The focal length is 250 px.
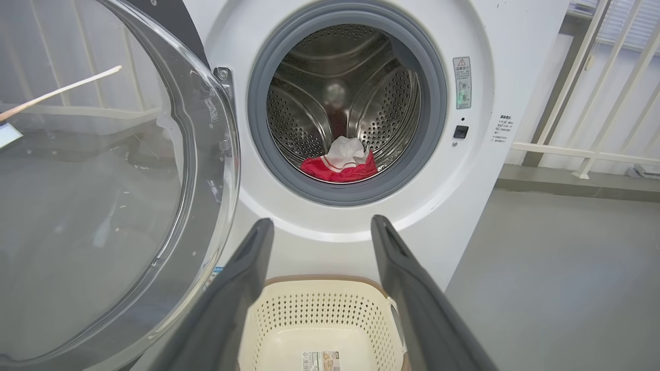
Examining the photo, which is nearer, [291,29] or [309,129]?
[291,29]

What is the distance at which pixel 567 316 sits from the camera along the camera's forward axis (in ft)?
1.99

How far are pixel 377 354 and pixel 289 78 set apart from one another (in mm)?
625

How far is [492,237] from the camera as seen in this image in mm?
891

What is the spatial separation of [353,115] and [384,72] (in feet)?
0.43

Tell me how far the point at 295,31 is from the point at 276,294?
0.47m

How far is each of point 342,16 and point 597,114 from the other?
1219mm

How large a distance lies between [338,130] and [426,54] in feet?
1.14

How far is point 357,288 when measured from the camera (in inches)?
20.41

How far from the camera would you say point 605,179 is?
1.04 meters

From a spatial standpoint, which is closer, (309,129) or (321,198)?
(321,198)

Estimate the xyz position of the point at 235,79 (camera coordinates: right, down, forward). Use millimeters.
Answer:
(-134, -142, 356)

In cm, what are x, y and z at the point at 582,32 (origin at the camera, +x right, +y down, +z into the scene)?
(90.9, -52.8, 84.5)

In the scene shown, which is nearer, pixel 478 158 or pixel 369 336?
pixel 478 158

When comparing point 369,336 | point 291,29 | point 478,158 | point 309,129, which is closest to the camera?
point 291,29

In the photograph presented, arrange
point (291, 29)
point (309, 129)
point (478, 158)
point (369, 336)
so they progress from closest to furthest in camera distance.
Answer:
1. point (291, 29)
2. point (478, 158)
3. point (369, 336)
4. point (309, 129)

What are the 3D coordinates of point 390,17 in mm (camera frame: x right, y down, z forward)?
(81, -214, 328)

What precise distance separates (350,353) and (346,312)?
0.247 ft

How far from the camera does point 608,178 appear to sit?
102.9 cm

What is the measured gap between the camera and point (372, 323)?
1.693 ft

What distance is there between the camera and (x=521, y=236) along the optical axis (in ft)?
2.99

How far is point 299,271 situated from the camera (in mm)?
523

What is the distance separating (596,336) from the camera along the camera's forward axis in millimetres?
556
